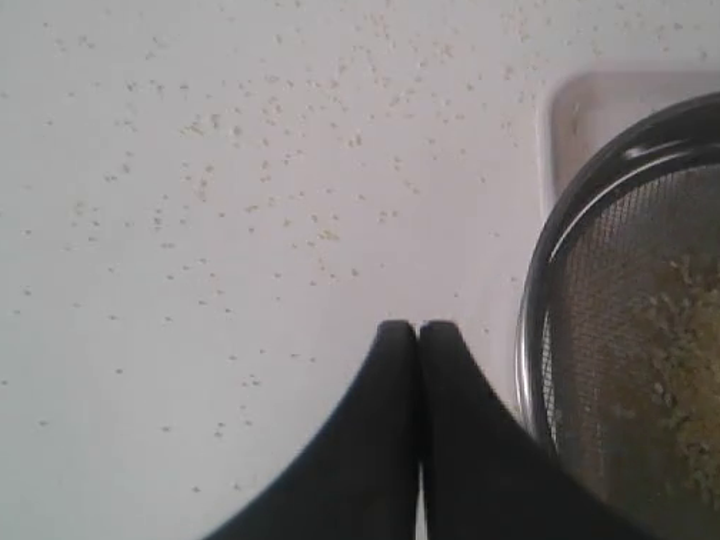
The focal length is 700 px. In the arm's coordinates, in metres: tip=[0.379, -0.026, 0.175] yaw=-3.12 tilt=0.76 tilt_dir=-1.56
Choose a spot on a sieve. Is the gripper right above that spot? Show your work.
Sieve: at (715, 166)
Going straight down, the gripper lands at: (404, 437)
Offset right in the picture ~ 0.131 m
Offset up in the picture ~ 0.108 m
Picture right, in the arm's axes = (cos(yaw), sin(yaw)) = (cos(-3.12), sin(-3.12)) = (-1.000, -0.022)
Picture up, in the arm's axes = (-sin(yaw), cos(yaw)) = (0.022, -1.000)
Move = offset right * picture right + offset up * picture up = 0.131 * (-1.000, -0.022) + 0.108 * (0.022, -1.000) = (-0.129, -0.111) m
Goal = tip + move = (0.379, -0.026) + (-0.129, -0.111) = (0.250, -0.137) m
Distance to move = sqrt((-0.129)**2 + (-0.111)**2) = 0.170 m
Lined up (within 0.02 m)? 0.170 >= 0.02, so no
